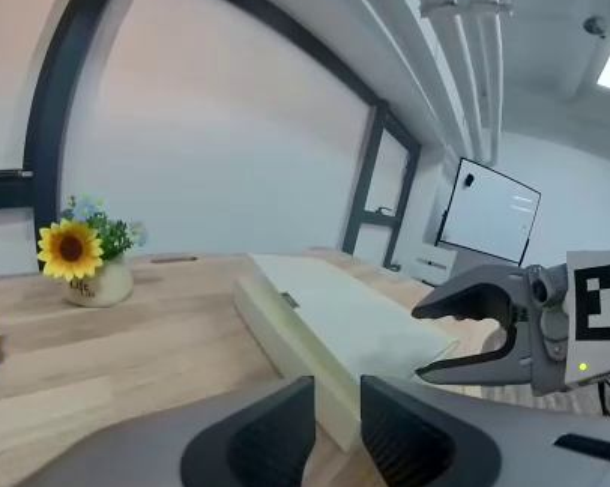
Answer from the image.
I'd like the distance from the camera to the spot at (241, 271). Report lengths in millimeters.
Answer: Approx. 590 mm.
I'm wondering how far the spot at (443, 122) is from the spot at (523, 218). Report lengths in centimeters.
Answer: Approx. 143.1 cm.
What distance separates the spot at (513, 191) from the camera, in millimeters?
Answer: Approx. 1801 mm.
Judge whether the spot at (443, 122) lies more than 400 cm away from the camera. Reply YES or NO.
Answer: NO.
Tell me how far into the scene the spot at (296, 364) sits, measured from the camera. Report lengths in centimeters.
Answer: Approx. 23.0 cm.
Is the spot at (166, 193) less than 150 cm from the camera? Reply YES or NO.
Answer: YES.
